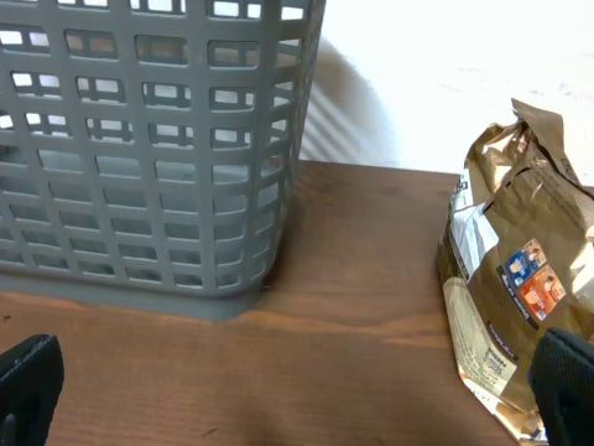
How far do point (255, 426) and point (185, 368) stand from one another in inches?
2.73

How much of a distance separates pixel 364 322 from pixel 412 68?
368 mm

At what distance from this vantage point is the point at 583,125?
562 mm

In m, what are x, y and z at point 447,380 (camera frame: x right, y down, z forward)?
(0.111, 0.117, 0.297)

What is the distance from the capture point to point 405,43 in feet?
1.725

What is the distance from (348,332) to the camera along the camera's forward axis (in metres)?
0.331

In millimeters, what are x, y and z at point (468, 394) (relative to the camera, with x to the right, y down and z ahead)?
(123, 123, 287)

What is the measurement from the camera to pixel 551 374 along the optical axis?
8.6cm

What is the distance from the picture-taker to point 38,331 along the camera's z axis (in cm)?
31.1

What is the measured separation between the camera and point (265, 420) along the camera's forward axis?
26.2cm

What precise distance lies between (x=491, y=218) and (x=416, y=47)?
34.4 centimetres

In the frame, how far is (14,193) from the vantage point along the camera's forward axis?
24.6 cm

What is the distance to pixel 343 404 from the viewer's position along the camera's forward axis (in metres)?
0.276

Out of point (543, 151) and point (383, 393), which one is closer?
point (543, 151)

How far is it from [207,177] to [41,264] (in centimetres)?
15.6

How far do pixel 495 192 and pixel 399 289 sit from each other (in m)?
0.143

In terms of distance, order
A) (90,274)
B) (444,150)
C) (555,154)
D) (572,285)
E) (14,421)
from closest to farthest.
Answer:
1. (14,421)
2. (572,285)
3. (555,154)
4. (90,274)
5. (444,150)

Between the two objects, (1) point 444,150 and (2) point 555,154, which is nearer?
(2) point 555,154

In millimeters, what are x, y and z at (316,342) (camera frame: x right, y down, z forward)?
(15, 95, 320)

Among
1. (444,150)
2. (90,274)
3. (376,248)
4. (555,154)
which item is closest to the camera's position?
(555,154)

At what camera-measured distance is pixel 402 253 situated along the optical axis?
0.432 meters

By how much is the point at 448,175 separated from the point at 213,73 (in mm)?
497

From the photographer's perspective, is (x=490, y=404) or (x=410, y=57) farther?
(x=410, y=57)
